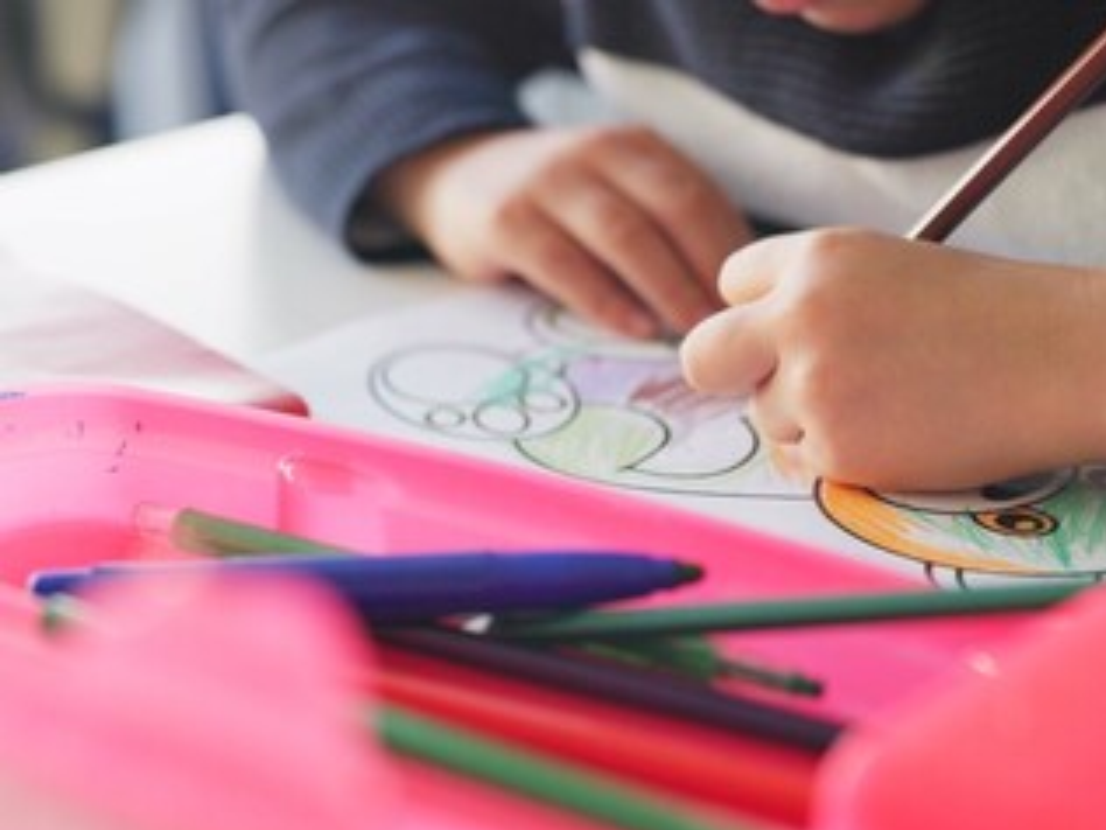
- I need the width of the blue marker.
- 1.0 cm
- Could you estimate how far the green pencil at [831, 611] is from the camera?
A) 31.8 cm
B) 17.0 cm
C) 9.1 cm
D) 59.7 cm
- D
